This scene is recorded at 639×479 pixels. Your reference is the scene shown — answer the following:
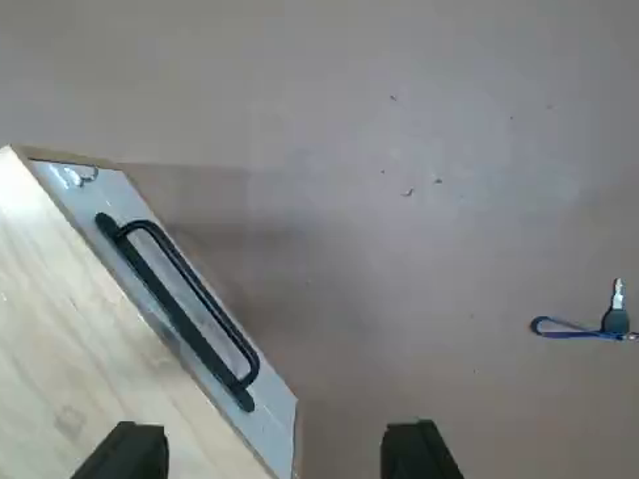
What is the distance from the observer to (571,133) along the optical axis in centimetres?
55.9

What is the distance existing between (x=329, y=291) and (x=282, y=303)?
5.6cm

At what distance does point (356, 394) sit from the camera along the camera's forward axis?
58.6 cm

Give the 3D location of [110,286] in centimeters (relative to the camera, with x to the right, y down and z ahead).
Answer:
(-15.3, 3.5, 36.6)

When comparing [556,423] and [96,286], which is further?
[556,423]

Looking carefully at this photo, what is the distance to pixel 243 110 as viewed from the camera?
0.560m

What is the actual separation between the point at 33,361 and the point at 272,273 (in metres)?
0.266

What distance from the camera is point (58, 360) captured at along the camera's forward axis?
36.8 centimetres

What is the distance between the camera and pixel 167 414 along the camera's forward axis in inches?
14.64

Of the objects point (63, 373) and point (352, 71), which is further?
point (352, 71)

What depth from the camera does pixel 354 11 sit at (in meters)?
0.550

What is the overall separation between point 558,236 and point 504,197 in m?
0.076

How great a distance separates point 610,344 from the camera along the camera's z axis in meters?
0.579

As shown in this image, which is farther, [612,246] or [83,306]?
[612,246]

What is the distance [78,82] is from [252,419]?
407mm

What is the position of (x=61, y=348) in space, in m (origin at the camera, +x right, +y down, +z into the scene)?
(-0.192, 0.081, 0.368)

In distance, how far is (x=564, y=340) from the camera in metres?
0.579

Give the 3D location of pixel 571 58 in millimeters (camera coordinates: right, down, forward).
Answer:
(266, -191, 553)

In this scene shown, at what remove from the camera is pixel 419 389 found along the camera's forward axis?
585 millimetres

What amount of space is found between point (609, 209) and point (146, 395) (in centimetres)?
51.3

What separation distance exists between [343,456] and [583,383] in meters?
0.294
